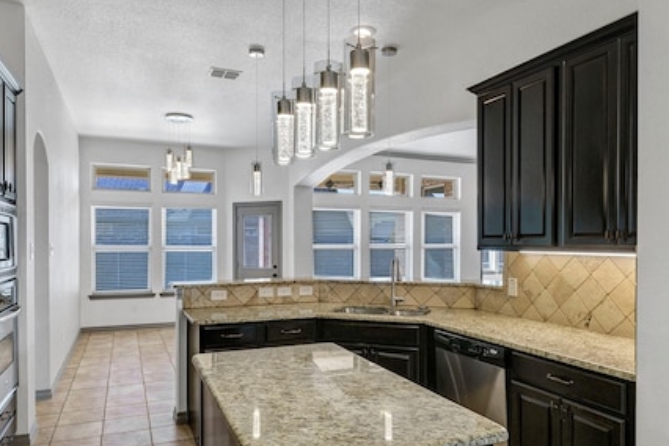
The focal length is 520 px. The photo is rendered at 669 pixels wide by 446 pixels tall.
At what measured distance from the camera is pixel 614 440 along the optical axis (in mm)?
2169

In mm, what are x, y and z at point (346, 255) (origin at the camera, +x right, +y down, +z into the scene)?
(209, 574, 9011)

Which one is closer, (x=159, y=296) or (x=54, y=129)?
(x=54, y=129)

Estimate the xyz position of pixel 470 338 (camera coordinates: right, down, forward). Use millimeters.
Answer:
(831, 709, 3117)

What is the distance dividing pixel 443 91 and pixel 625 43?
1981 mm

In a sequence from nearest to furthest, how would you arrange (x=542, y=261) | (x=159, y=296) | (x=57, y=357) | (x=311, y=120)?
(x=311, y=120), (x=542, y=261), (x=57, y=357), (x=159, y=296)

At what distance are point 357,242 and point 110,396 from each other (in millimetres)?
5034

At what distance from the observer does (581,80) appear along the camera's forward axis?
2618 mm

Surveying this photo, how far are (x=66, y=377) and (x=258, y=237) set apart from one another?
398cm

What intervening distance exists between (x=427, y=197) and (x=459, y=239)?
3.39 feet

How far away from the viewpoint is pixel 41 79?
4.51 metres

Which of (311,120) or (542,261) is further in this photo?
(542,261)

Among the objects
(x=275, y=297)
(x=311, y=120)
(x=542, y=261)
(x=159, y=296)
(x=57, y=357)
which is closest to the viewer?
(x=311, y=120)

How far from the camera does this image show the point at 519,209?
3.03 metres

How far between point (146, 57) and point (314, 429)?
410cm

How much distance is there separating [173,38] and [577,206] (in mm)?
3276

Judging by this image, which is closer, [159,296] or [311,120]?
[311,120]

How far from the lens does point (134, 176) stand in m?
8.71

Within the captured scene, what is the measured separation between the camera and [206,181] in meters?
9.18

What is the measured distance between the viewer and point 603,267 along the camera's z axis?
2936 millimetres

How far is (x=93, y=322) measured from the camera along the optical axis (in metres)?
8.23

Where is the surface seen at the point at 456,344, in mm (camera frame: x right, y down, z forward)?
(779, 782, 3261)

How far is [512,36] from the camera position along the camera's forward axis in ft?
11.7
